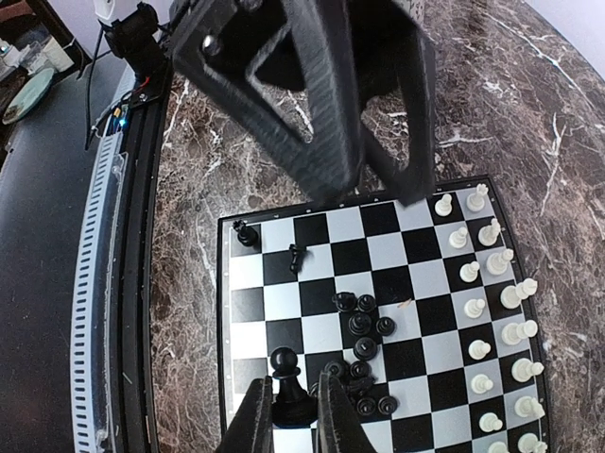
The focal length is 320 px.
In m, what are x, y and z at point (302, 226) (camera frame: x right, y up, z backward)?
(0.008, 0.001, -0.300)

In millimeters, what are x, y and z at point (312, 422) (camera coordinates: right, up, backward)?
(4, -47, -68)

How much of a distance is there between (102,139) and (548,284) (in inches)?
24.76

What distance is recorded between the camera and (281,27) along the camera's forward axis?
3.48 inches

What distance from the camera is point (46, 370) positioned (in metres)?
0.302

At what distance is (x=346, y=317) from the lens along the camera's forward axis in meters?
0.257

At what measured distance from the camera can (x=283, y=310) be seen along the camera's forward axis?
27.0 centimetres

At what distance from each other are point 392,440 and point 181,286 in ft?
0.809

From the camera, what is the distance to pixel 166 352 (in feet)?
0.952

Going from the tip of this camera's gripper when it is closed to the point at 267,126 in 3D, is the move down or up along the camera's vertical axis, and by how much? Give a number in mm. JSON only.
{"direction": "up", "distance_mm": 81}

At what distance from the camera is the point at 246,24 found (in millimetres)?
91

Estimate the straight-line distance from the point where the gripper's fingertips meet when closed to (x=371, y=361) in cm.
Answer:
16.5

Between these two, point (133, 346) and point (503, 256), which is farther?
point (133, 346)

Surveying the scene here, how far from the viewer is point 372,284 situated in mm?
264

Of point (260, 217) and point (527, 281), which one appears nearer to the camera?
point (527, 281)

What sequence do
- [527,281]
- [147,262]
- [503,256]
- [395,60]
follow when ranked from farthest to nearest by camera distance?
[147,262] > [503,256] > [527,281] > [395,60]

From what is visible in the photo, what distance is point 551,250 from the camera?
25.1 cm

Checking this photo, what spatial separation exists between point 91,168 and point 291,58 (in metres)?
0.441

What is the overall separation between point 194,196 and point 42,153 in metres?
0.421

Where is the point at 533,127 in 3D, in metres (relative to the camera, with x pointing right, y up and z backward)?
(0.294, 0.122, -0.310)

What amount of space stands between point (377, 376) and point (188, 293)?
19.8 centimetres

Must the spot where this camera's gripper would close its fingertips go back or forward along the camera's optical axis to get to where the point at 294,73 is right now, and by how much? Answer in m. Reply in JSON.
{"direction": "forward", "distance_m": 0.037}

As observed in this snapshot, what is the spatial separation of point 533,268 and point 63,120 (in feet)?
2.617

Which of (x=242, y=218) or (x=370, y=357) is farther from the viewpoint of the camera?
(x=242, y=218)

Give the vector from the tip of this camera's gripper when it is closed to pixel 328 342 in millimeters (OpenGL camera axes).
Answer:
(28, -41, -157)

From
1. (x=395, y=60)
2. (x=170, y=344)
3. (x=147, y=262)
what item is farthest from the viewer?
(x=147, y=262)

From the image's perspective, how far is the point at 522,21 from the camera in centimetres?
40.0
